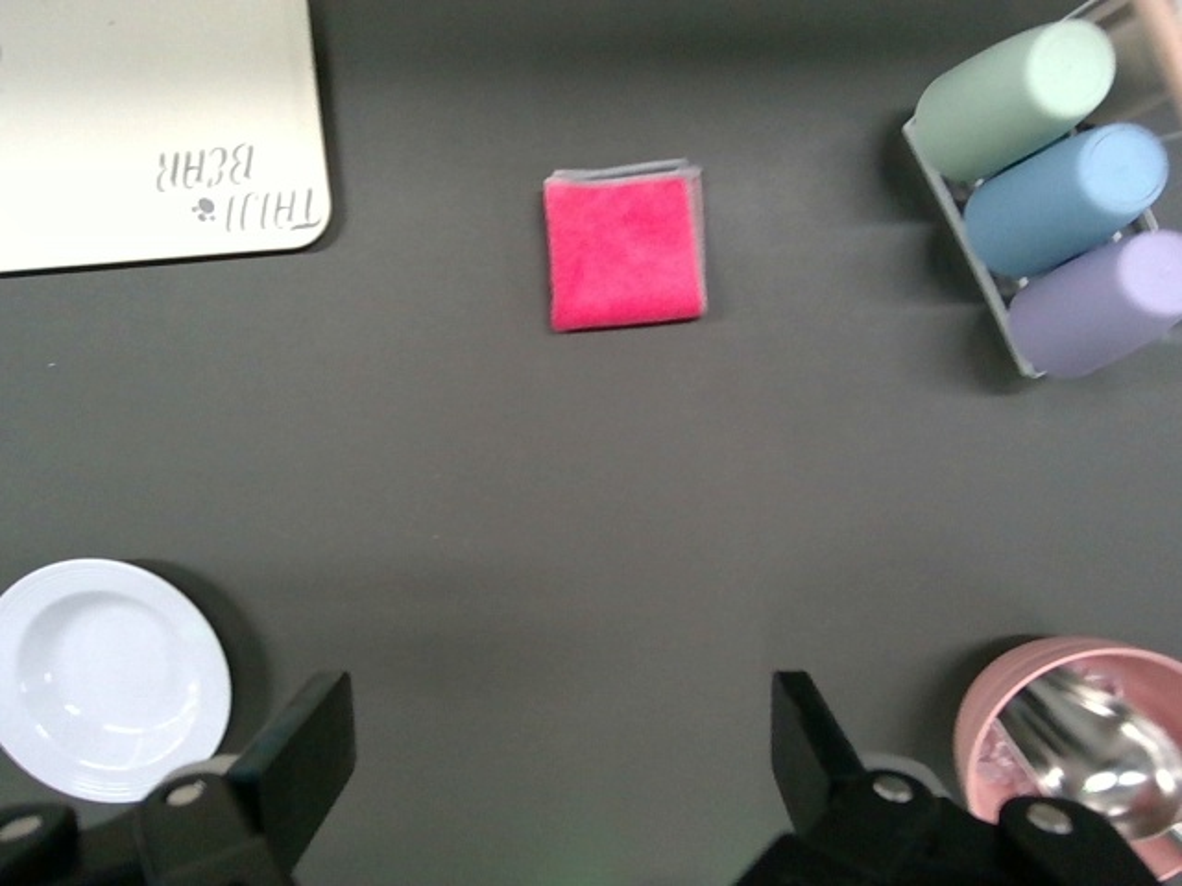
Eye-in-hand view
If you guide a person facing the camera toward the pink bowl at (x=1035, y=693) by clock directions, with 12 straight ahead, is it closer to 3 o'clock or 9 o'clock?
9 o'clock

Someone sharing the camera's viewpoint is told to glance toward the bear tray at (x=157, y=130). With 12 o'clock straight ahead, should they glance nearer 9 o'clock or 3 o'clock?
9 o'clock

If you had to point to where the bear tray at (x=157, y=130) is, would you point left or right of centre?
left

